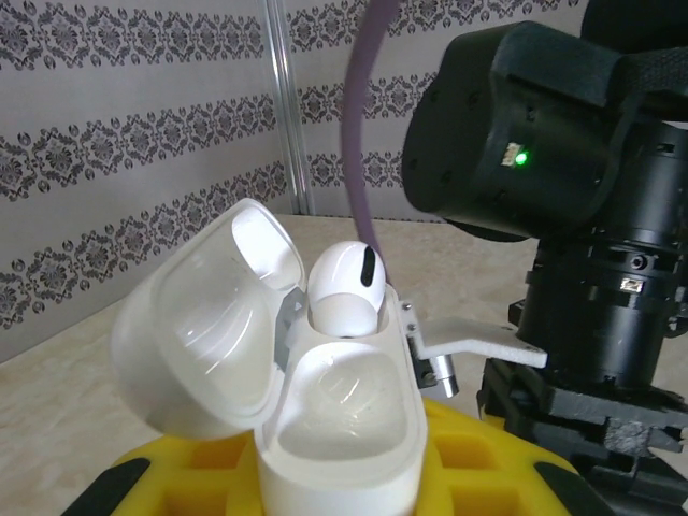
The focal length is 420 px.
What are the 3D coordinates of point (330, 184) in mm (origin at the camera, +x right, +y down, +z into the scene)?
(-13, -164, 903)

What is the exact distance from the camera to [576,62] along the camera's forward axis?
0.142m

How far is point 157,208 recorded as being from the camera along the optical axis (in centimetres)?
64.2

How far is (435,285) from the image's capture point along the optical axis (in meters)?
0.525

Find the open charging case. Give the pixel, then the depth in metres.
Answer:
(323, 419), 0.060 metres

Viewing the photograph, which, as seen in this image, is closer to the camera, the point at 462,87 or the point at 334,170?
the point at 462,87

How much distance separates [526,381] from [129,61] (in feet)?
2.089

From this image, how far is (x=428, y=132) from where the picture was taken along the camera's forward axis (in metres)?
0.166

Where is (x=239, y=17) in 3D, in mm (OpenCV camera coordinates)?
(-174, -434, 746)

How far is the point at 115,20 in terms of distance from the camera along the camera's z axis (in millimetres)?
558

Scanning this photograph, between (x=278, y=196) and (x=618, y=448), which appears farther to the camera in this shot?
(x=278, y=196)

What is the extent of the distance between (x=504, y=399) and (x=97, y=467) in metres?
0.309

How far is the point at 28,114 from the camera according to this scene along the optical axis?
1.580 feet

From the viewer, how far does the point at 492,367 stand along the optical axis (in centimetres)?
21.6

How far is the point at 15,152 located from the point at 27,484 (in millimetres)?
357

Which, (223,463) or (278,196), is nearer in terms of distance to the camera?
(223,463)

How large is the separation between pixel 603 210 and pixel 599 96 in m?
0.046

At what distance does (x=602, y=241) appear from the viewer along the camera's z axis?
0.167m
